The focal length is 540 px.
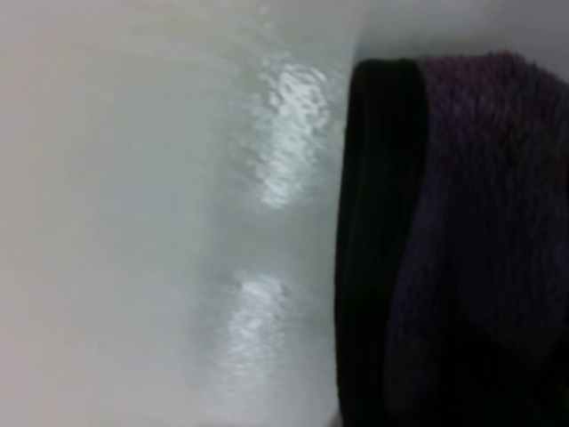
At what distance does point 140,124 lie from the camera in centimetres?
12.0

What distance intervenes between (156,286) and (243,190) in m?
0.03

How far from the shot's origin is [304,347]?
13.5 centimetres

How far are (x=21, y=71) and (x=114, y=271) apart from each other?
1.93 inches

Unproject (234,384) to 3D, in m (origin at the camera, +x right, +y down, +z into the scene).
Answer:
(-0.012, 0.043, 0.139)

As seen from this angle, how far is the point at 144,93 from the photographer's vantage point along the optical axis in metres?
0.12

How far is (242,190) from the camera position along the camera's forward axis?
124 millimetres

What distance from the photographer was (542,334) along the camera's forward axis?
0.10m

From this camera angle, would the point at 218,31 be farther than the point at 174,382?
No

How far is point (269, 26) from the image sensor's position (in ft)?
0.37

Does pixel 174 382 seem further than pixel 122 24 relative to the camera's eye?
Yes

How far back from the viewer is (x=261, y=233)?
0.13m

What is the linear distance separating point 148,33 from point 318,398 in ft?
0.32

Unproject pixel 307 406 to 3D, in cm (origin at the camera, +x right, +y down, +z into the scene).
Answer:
(0.7, 4.9, 14.0)

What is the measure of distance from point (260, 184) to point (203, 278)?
27 mm

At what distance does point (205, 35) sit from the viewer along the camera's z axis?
0.374 ft

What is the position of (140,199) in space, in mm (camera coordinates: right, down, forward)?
(-32, -4, 125)

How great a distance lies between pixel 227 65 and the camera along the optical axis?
11.6 cm

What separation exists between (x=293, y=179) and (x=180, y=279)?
0.04 meters

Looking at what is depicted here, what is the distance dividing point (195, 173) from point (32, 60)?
0.136 feet
